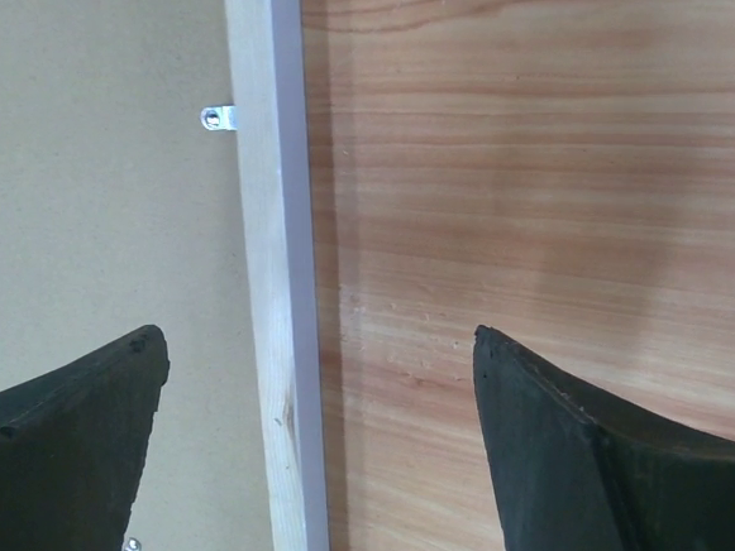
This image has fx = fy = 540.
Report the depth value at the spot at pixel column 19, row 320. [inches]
9.7 inches
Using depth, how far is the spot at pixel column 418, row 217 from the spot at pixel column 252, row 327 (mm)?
77 millimeters
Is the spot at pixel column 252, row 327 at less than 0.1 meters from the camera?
nope
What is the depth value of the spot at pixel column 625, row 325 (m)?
0.169 meters
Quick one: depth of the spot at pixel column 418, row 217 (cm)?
17.8 centimeters
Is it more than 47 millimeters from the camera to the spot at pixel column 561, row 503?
yep
